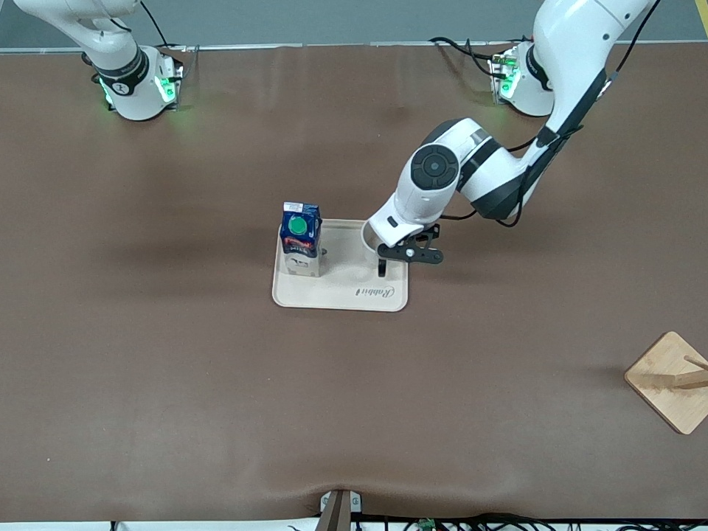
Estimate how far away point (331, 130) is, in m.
1.250
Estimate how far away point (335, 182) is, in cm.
121.1
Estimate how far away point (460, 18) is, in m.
2.426
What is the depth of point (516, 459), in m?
0.978
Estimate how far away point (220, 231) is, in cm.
117.1
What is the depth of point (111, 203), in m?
1.203
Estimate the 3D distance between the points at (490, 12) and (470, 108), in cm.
150.0
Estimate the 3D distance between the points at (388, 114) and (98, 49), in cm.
69.4
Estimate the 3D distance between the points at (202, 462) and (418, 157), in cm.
73.7
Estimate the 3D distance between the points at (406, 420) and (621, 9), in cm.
78.2
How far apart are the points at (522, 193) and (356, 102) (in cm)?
68.5
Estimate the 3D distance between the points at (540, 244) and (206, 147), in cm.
85.9
